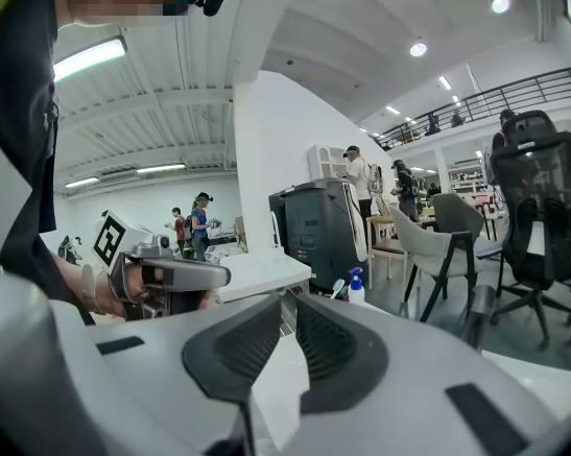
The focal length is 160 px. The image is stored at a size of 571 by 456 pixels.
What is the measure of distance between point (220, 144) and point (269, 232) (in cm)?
293.9

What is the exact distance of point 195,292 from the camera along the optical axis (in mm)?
173

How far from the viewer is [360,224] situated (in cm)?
142.3

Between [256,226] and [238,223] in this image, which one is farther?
[238,223]

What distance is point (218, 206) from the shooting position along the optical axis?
4.343m

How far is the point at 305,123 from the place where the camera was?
259.5 cm

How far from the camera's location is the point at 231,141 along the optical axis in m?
2.962

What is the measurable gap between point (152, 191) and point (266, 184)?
4.260m

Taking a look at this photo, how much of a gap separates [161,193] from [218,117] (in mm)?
2987

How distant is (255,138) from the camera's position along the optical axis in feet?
4.848

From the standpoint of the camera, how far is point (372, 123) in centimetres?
582.6

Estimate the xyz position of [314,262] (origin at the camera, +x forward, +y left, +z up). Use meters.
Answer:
(1.298, -0.244, -0.289)

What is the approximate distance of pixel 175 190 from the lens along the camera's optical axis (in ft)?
12.994

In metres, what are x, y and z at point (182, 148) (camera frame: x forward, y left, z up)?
(2.962, 2.355, 1.769)

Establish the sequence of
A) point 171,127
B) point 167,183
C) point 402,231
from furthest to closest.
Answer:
point 167,183 → point 171,127 → point 402,231

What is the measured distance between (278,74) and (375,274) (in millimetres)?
3889

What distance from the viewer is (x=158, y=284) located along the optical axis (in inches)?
6.04

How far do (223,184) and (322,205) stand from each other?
3.960m

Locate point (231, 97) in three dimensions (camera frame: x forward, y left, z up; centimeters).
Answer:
(168.6, 74.5, 175.6)

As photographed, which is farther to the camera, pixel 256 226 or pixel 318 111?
pixel 318 111

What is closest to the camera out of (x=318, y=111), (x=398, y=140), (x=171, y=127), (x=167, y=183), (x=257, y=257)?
(x=257, y=257)

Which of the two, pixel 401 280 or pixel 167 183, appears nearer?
pixel 401 280

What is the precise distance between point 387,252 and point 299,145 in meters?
2.246
